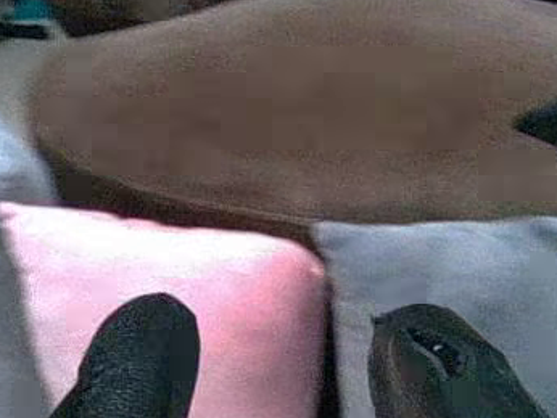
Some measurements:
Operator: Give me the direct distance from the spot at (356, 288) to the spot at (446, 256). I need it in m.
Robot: 0.059
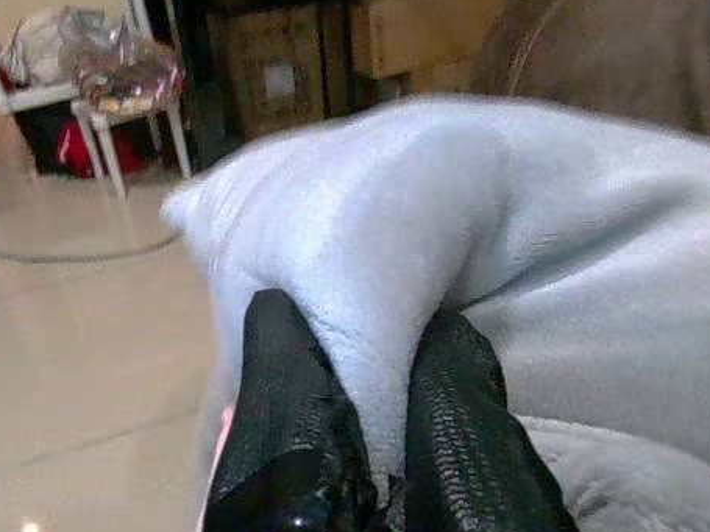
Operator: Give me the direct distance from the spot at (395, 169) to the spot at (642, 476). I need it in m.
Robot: 0.049
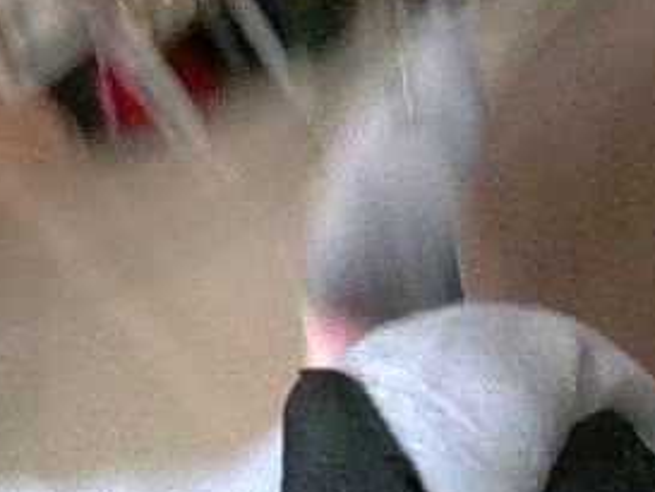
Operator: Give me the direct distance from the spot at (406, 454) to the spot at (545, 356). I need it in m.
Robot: 0.020
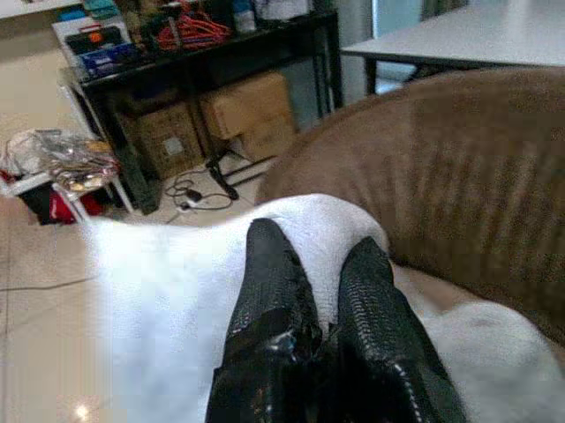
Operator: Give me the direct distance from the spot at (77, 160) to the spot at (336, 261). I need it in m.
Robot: 1.811
